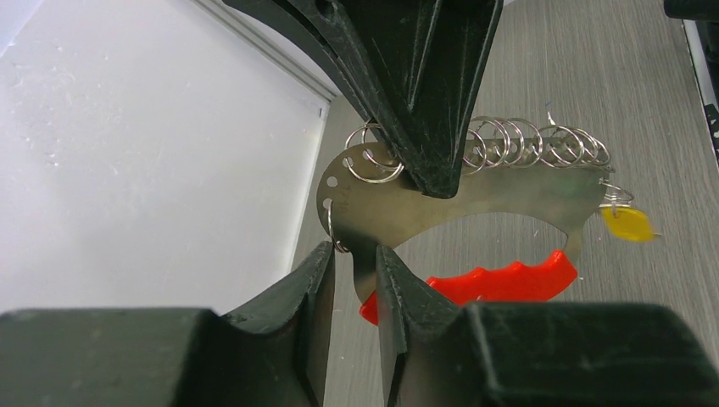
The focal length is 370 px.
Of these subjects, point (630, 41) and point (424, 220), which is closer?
point (424, 220)

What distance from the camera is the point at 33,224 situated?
55.2 centimetres

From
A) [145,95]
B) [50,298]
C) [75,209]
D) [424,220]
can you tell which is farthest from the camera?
[145,95]

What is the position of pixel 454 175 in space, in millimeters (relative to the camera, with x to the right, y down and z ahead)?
(37, -12, 140)

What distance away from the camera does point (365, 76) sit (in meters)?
0.13

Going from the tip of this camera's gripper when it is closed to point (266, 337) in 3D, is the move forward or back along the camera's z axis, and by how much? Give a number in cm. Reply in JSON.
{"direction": "back", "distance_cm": 10.5}

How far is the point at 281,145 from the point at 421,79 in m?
0.79

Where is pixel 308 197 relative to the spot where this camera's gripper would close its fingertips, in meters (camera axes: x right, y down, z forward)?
(-0.124, -0.039, 0.761)

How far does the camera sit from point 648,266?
1.204 feet

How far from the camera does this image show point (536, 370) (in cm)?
3.1

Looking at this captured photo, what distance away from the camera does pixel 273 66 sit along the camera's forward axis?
90.8 centimetres

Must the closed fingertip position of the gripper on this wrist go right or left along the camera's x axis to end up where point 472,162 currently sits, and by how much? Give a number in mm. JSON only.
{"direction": "right", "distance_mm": 51}

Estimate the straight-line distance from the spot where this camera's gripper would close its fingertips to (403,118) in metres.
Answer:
0.06

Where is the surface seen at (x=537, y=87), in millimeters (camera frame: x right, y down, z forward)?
(266, -177, 545)

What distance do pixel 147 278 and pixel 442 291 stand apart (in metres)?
0.64

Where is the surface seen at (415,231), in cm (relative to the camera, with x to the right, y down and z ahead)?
(2.4, 1.0, 15.2)

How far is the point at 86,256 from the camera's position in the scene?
0.59 metres

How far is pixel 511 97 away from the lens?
57.2 cm

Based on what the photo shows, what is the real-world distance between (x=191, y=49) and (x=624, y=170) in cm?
79.9

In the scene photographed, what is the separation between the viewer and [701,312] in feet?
1.07

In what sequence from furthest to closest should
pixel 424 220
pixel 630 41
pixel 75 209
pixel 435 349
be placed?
pixel 75 209, pixel 630 41, pixel 424 220, pixel 435 349

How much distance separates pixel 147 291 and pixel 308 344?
68.0cm

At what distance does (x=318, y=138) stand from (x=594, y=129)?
660mm

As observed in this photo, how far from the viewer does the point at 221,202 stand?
2.494ft

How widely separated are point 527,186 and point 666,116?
37.3cm

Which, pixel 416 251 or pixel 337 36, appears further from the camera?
pixel 416 251

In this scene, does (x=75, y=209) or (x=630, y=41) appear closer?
(x=630, y=41)
